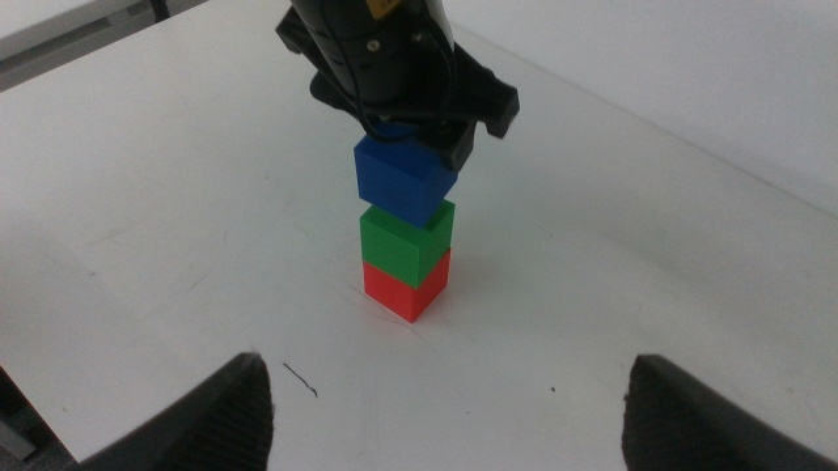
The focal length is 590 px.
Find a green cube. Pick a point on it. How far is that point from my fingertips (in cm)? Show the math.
Where the fingertips would meet: pixel (446, 398), depth ~ 11.9 cm
Green cube: pixel (402, 249), depth ~ 41.6 cm
Forward = object depth - fingertip depth = 41.6 - 11.9 = 29.7 cm
Right of the fingertips ~ -1.3 cm
Down from the fingertips ~ -2.5 cm
Straight-line distance = sqrt(forward**2 + right**2 + down**2) = sqrt(29.7**2 + (-1.3)**2 + (-2.5)**2) = 29.8 cm
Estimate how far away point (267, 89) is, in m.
0.662
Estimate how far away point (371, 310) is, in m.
0.483
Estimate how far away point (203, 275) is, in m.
0.496
